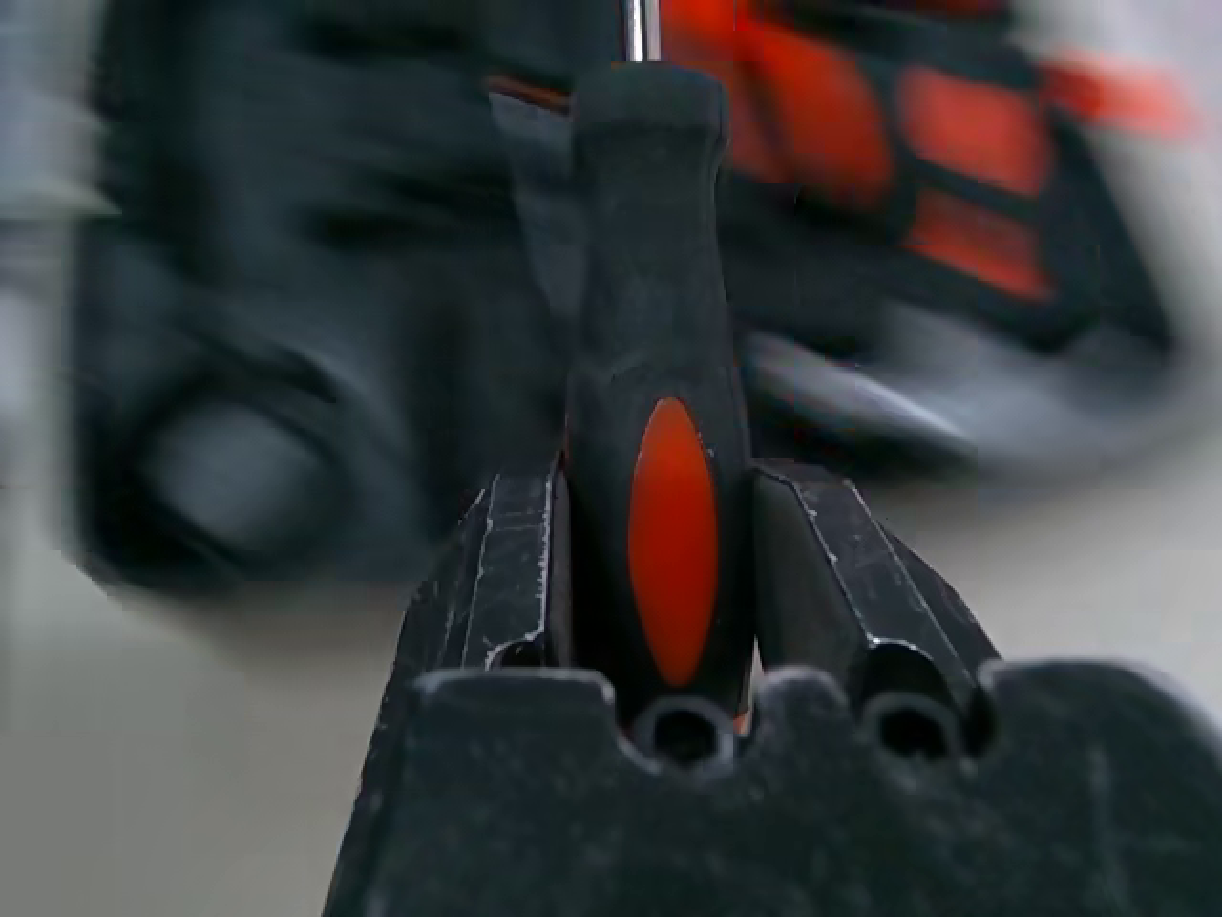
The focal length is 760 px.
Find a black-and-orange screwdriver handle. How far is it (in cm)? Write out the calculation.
Pixel: (655, 449)
Endpoints: (569, 390), (740, 388)
Size in the image = sqrt((740 - 569)^2 + (390 - 388)^2) = 171 px
Physical size ≈ 2.3 cm
Depth = focal length * physical size / size in the image = 760 * 2.3 / 171 = 10.2 cm
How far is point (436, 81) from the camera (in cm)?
22.3
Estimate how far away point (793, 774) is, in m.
0.057
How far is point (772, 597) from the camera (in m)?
0.084
